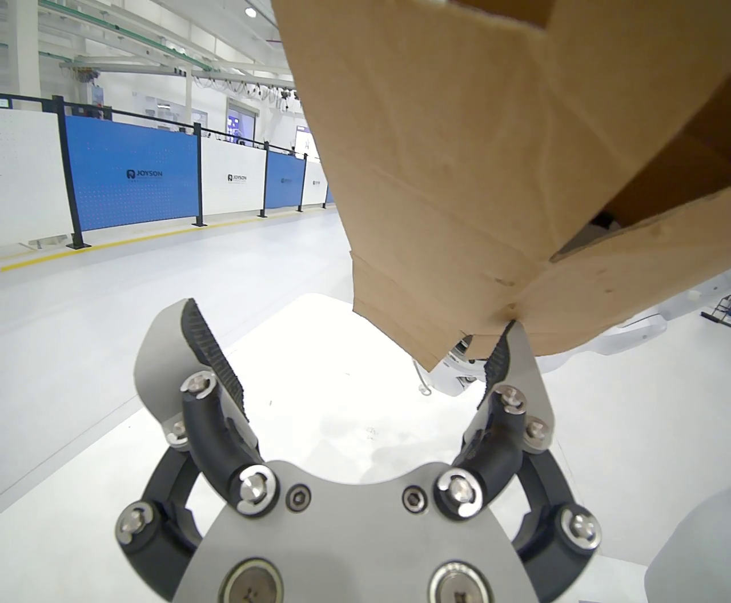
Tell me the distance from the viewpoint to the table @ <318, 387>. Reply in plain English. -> The range from the camera to the table @ <318, 387> is 49 centimetres.
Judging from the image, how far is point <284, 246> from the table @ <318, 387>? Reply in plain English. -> The vector from point <284, 246> to the table @ <318, 387> has a length of 322 centimetres.
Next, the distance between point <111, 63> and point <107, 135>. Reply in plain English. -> The Euclidean distance from point <111, 63> to point <107, 135> measures 335 centimetres.
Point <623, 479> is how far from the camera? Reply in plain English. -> In this image, the depth of point <623, 479> is roughly 132 centimetres.
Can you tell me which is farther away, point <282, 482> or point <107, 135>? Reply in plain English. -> Between point <282, 482> and point <107, 135>, the greater distance from the camera belongs to point <107, 135>.
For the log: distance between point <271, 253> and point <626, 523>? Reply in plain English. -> The real-world distance between point <271, 253> and point <626, 523> is approximately 341 centimetres.
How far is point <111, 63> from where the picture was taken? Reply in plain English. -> Point <111, 63> has a depth from the camera of 381 centimetres.
